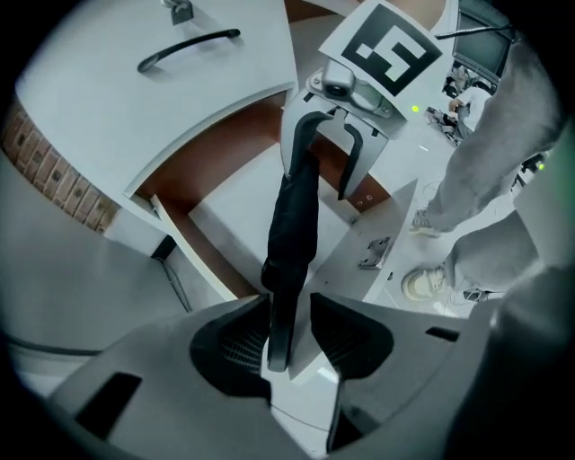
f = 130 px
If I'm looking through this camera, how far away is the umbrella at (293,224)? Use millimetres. 178 millimetres
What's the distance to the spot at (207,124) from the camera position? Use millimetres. 143 millimetres
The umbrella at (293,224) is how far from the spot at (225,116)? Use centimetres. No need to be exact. 19 centimetres
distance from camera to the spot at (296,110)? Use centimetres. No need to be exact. 13 centimetres
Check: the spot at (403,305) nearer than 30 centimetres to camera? no
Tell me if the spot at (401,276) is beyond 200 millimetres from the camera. yes
